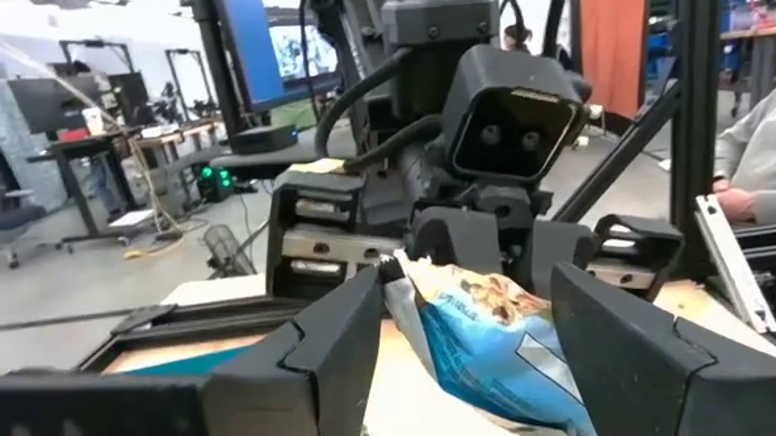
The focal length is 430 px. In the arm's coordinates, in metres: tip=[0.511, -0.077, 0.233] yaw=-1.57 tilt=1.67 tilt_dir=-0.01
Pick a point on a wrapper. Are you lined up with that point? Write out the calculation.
Wrapper: pixel (477, 325)
Where the gripper would land if lowered vertically: (468, 324)
Gap right in the picture ~ 0.003 m
Gap up in the picture ~ 0.000 m
Picture right, in the arm's axes = (cos(yaw), sin(yaw)) = (cos(-1.57), sin(-1.57)) = (0.001, -1.000)
Picture up, in the arm's axes = (-sin(yaw), cos(yaw)) = (1.000, 0.001)
Move = gap right * picture right + gap up * picture up = 0.003 * (0.001, -1.000) + 0.000 * (1.000, 0.001) = (0.000, -0.003) m
Target = tip + move = (0.511, -0.077) + (0.000, -0.003) = (0.511, -0.080) m
Distance to move = sqrt(0.000**2 + (-0.003)**2) = 0.003 m
Lined up (within 0.02 m)? 0.003 < 0.02, so yes
